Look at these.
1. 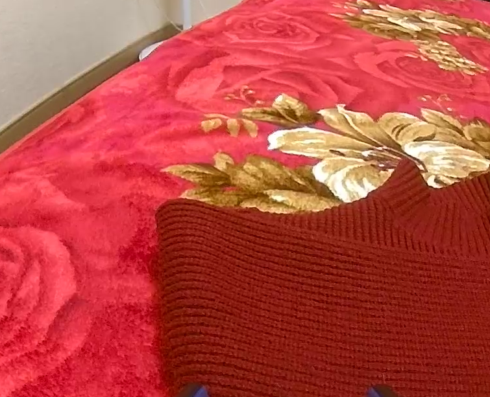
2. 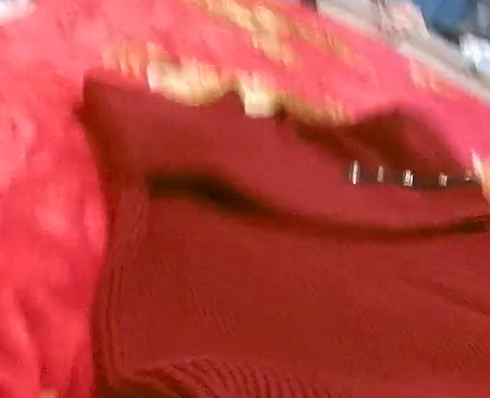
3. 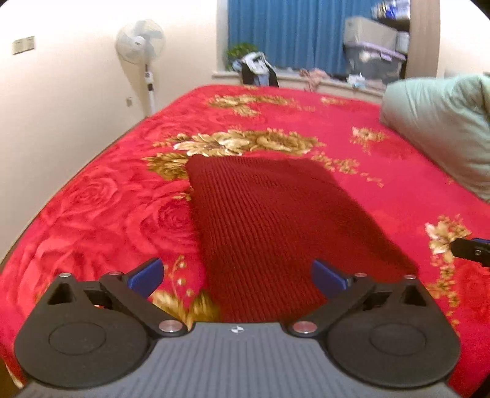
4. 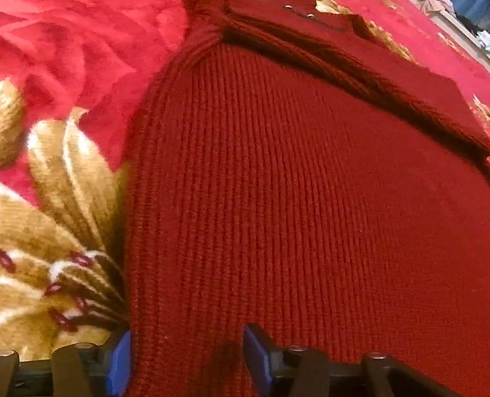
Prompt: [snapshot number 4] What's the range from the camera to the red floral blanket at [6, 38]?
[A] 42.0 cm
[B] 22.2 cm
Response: B

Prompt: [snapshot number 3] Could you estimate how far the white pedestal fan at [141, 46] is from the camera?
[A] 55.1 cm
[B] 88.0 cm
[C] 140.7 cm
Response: C

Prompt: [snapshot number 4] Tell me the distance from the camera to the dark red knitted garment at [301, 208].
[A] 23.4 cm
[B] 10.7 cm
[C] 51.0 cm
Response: A

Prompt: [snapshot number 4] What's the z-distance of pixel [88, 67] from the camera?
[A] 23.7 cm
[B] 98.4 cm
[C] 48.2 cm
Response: A

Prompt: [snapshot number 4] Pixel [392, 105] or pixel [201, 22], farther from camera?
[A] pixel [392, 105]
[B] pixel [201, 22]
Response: A

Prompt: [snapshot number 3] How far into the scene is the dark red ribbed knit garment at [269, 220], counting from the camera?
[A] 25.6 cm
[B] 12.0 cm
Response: A

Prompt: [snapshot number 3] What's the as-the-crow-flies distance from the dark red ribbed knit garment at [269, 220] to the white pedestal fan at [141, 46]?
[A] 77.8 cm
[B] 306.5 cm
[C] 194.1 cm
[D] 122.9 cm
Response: C

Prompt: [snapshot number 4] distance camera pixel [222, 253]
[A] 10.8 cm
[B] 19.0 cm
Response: B

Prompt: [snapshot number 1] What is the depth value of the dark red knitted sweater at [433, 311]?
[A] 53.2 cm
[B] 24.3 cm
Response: B

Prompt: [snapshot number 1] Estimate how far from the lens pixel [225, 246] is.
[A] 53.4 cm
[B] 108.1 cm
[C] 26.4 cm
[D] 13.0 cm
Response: C

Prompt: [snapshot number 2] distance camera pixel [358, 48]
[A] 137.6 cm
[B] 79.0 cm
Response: A

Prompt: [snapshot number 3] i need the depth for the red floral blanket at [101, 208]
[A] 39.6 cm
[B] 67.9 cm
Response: A

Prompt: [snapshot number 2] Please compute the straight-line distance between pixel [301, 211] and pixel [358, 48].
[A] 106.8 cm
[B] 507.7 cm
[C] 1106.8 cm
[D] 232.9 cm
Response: A

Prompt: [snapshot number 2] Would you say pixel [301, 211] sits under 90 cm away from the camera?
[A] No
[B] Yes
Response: B

